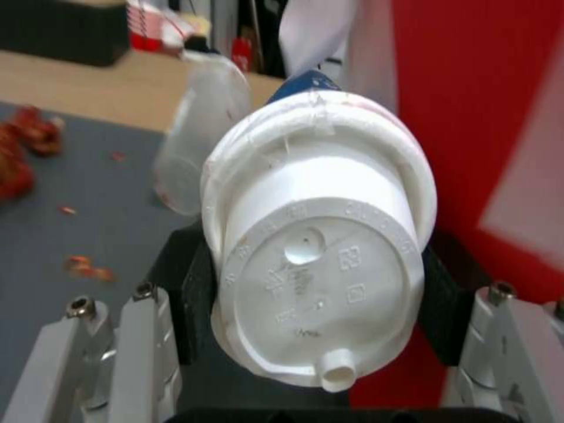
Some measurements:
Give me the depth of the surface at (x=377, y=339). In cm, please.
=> About 10.5 cm
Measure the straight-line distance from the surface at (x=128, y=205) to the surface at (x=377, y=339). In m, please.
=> About 0.274 m
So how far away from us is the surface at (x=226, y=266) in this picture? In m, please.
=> About 0.089 m
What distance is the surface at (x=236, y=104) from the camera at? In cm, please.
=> About 34.2 cm
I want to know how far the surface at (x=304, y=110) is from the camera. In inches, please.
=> About 3.3 in
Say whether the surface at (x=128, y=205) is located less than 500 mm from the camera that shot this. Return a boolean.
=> True
